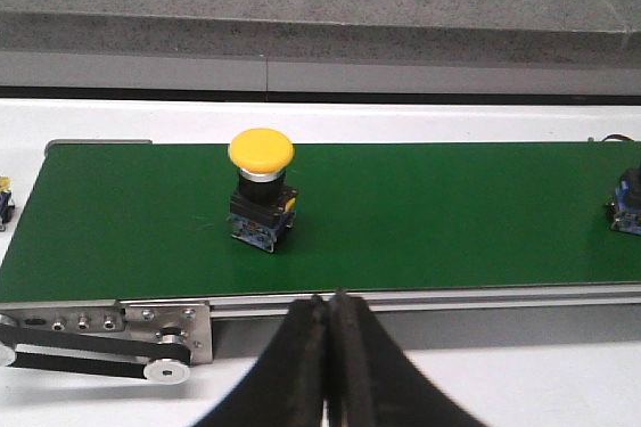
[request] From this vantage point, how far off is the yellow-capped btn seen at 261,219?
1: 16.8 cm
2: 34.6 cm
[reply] 2
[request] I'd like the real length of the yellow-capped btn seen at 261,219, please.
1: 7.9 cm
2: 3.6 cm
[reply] 1
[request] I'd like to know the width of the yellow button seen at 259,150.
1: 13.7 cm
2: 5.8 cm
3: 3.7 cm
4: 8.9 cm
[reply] 3
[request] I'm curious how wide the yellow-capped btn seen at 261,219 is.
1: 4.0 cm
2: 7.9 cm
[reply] 1
